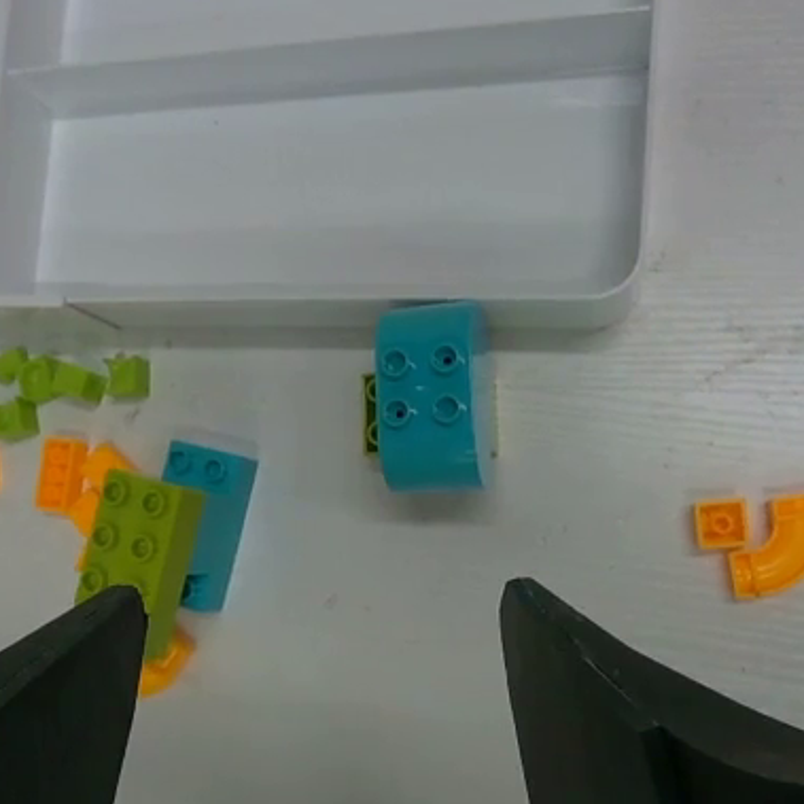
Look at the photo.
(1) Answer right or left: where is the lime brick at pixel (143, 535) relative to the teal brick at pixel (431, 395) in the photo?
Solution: Left.
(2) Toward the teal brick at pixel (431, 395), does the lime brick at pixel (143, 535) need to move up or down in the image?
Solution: Up.
